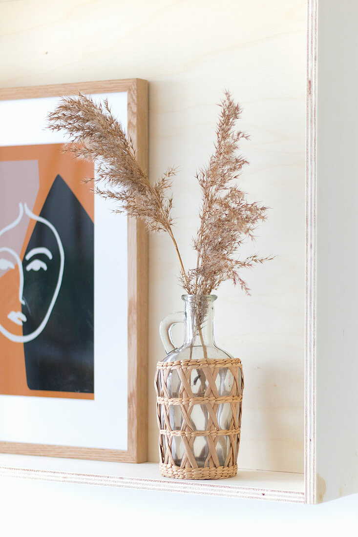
What's the depth of the glass bottle vase at (x=198, y=383) in this frame (feet)? Format: JSON
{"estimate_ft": 4.0}
Give the depth of the bottle neck at (x=199, y=320) relative to the camera. I need it in feet. Format: JSON
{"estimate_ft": 4.1}
Give me the depth of the woven rattan sleeve at (x=189, y=427). I need it in feet. Format: JSON
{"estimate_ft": 4.0}
From this vantage point, how far off is point (x=255, y=454) (feet)? Format: JSON
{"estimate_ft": 4.3}
Find the depth of point (x=136, y=321). I need it in feet. Format: JSON
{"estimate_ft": 4.4}
